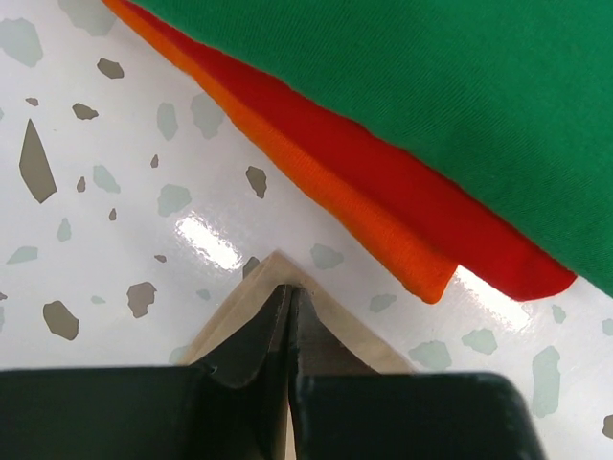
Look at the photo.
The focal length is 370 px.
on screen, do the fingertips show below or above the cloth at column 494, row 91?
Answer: below
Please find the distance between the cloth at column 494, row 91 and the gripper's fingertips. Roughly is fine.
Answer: 0.10 m
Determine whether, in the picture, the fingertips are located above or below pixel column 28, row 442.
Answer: above
